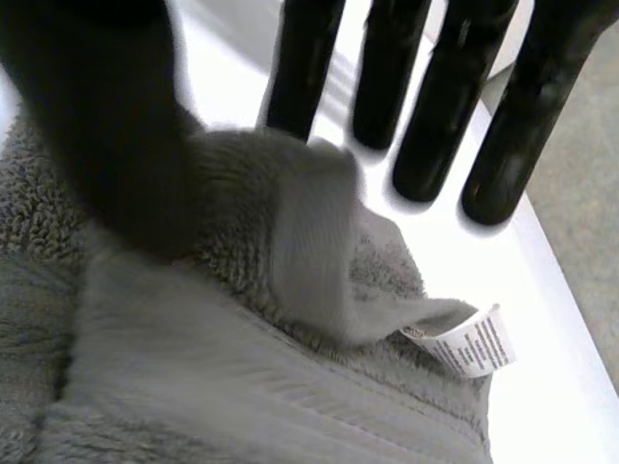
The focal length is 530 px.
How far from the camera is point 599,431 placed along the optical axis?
0.467 m

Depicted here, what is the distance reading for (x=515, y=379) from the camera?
383mm

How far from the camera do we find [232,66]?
0.269 m

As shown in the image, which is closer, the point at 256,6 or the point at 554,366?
the point at 256,6

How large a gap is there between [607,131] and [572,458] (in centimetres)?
46.0

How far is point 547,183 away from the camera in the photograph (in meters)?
0.715

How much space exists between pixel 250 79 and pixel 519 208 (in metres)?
0.476

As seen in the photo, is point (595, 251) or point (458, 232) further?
point (595, 251)

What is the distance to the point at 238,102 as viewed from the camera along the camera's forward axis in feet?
0.867

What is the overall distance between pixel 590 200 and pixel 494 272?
297 millimetres

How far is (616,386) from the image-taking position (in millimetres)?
577

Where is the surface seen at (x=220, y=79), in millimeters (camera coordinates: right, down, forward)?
(-43, -75, 259)

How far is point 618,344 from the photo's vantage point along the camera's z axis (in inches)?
23.28

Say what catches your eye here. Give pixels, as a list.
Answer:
- white label (468, 343)
- towel (228, 430)

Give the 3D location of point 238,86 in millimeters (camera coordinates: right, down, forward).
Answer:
(-36, -74, 267)

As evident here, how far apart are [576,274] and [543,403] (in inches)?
11.83

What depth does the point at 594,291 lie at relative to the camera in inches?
24.73
